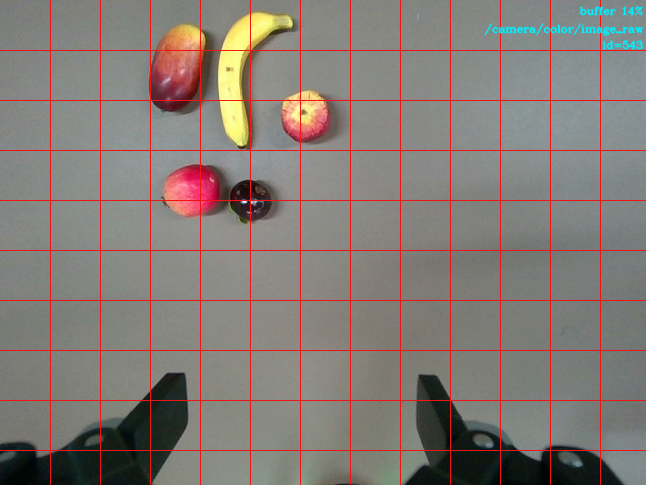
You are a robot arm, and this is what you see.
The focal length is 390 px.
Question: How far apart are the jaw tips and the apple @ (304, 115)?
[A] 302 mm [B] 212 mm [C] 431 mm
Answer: C

